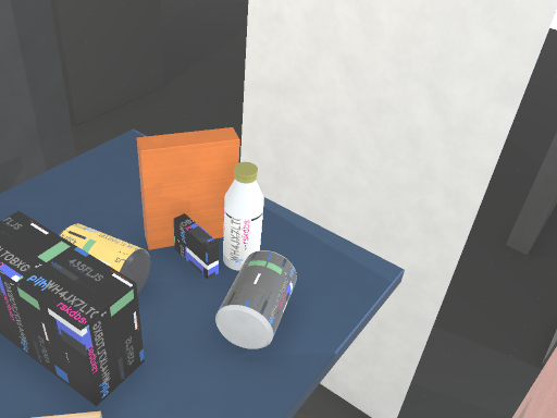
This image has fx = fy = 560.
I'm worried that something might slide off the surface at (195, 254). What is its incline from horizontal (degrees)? 90
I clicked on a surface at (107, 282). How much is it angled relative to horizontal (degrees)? 0
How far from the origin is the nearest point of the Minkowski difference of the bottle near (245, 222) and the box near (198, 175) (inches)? 0.9
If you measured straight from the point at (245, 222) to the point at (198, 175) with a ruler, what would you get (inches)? 3.7
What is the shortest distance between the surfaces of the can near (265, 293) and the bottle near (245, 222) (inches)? 0.9
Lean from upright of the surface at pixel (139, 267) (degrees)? 0
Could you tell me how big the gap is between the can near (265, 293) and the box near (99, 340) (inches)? 3.5
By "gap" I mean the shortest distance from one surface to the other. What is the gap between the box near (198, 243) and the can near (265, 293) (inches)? 1.6
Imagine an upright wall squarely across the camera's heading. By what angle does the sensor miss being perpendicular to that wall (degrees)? 52
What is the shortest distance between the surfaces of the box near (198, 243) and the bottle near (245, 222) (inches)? 0.8
